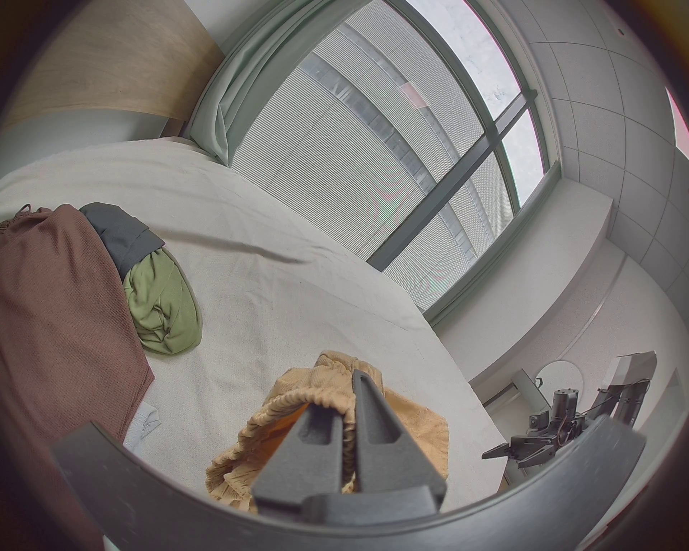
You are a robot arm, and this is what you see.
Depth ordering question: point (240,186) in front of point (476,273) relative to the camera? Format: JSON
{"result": true}
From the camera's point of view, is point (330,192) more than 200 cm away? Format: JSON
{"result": false}
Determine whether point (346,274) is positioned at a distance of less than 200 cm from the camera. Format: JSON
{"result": true}
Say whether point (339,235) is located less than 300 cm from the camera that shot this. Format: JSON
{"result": true}
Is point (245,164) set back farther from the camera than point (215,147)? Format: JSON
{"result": true}
